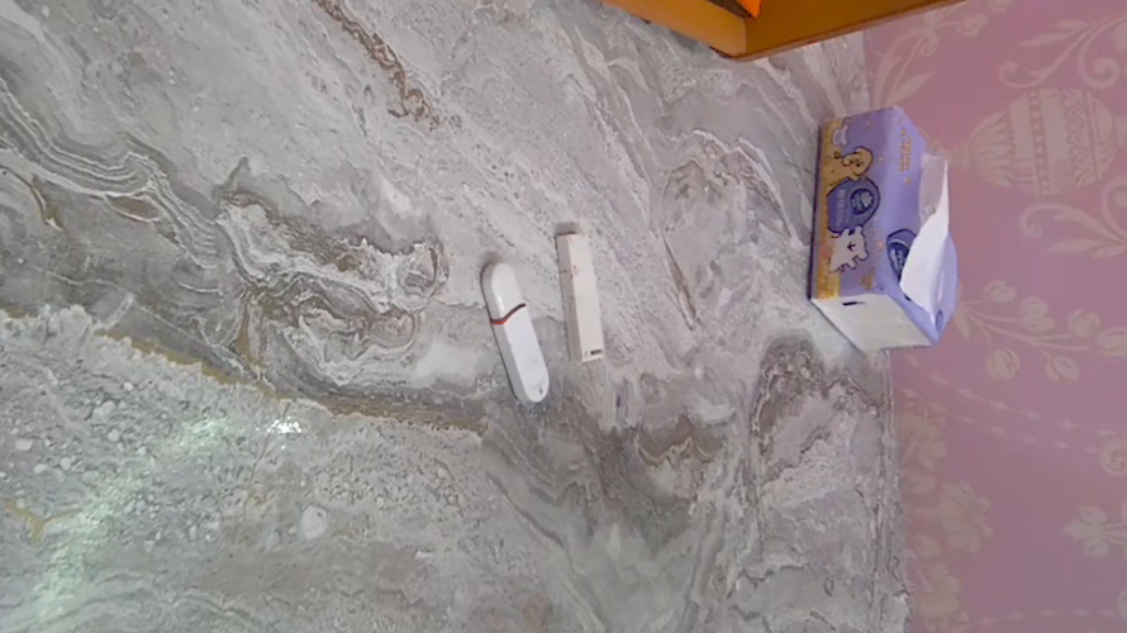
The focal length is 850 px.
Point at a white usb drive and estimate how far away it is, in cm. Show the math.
Location: (516, 334)
Endpoints: (492, 264), (536, 400)
Size in pixels = √((536 − 492)² + (400 − 264)²) = 143 px
True size ≈ 5.8 cm
Distance = focal length × true size ÷ size in pixels = 850 × 5.8 ÷ 143 = 34.5 cm
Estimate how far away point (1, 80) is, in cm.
23.2
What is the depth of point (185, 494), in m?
0.26
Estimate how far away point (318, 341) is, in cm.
29.7
